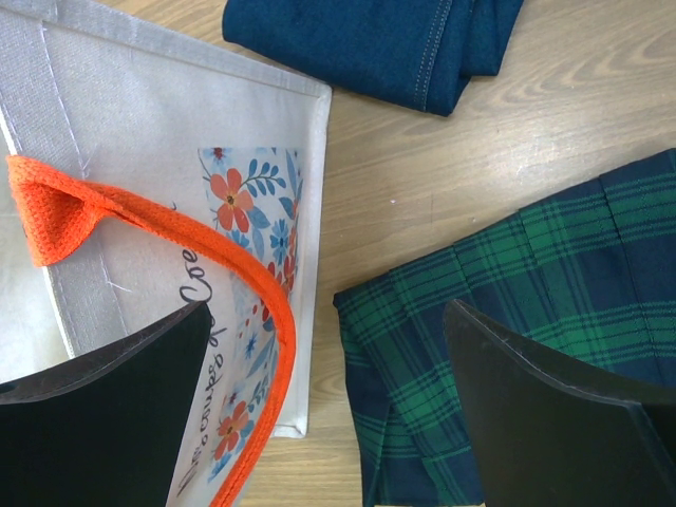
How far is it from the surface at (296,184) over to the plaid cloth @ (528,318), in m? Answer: Roughly 0.21 metres.
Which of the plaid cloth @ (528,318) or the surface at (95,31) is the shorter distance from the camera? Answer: It's the surface at (95,31).
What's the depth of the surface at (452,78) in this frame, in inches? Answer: Around 12 inches.
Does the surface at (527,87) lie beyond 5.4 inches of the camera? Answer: Yes
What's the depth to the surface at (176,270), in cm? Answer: Looks like 21 centimetres.
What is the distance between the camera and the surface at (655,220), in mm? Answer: 270 millimetres from the camera.
